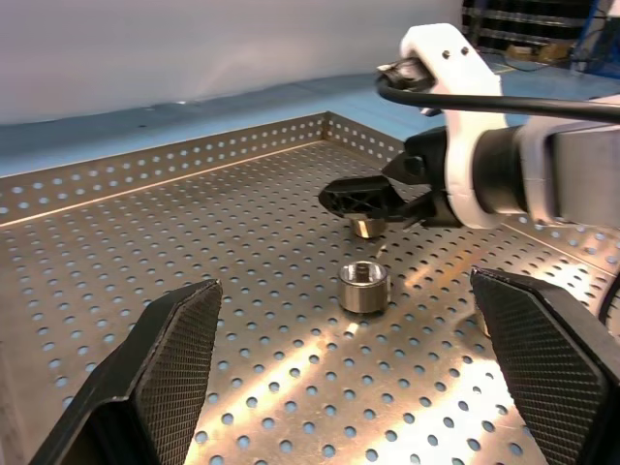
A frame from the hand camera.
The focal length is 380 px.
Query: 100 millimeters: is the spot at x=205, y=250 farther than that from the camera?
(1) Yes
(2) No
Result: 1
Query: Please report the distance between the lens and the spot at x=493, y=398.
(1) 221 millimeters
(2) 374 millimeters
Result: 1
Query: What's the range from the camera to the spot at x=284, y=168?
(1) 1032 millimeters
(2) 456 millimeters
(3) 686 millimeters
Result: 2
Query: is the spot at x=267, y=216 closer than 300 millimeters to the camera
(1) Yes
(2) No
Result: 2
Query: Check whether the distance from the camera to the spot at x=457, y=335 is below 370 millimeters.
(1) No
(2) Yes
Result: 2
Query: the depth at the spot at x=392, y=98?
(1) 421 millimeters
(2) 192 millimeters
Result: 2
